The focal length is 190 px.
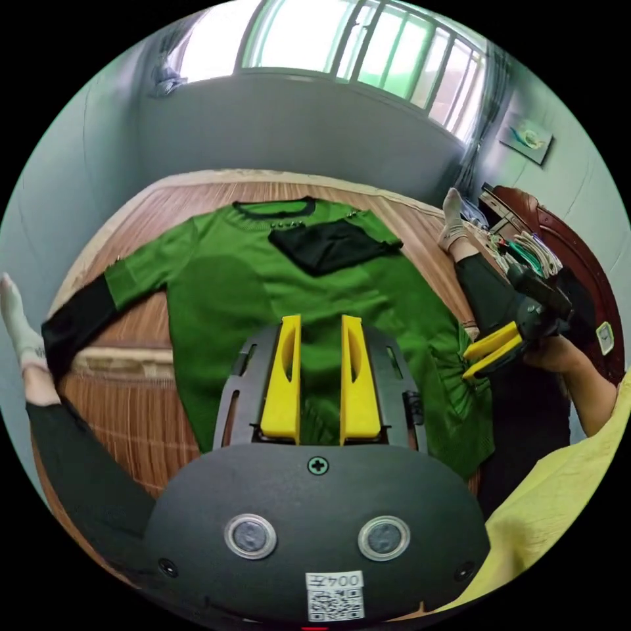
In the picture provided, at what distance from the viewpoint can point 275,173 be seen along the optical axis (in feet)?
2.12

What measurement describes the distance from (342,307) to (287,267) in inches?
5.11

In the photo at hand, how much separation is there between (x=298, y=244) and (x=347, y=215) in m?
0.24

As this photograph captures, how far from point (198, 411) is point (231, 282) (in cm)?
21.4

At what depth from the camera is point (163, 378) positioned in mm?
197

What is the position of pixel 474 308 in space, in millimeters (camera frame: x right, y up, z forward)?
(434, 32, 403)

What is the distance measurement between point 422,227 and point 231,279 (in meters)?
0.74

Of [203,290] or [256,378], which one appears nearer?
[256,378]

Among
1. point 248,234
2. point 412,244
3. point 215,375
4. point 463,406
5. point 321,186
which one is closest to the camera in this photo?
point 215,375

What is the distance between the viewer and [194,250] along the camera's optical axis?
32.5 cm

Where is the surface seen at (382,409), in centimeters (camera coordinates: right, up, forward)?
(2.6, -3.6, 6.7)

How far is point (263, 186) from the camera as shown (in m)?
0.56

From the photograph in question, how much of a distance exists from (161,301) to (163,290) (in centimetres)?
2.7

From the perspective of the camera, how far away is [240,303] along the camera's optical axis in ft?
0.92

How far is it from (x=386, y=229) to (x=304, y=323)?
43.8 cm

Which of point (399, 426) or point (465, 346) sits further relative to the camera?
point (465, 346)

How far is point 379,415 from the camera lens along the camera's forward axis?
0.07 meters

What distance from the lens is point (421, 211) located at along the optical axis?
0.77m

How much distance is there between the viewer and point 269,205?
474mm

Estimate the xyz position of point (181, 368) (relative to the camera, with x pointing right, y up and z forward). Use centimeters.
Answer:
(-18.0, -6.4, 20.1)

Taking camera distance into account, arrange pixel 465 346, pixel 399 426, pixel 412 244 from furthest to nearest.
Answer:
pixel 412 244 > pixel 465 346 > pixel 399 426

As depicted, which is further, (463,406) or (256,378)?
(463,406)

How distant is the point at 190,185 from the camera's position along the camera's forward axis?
19.85 inches
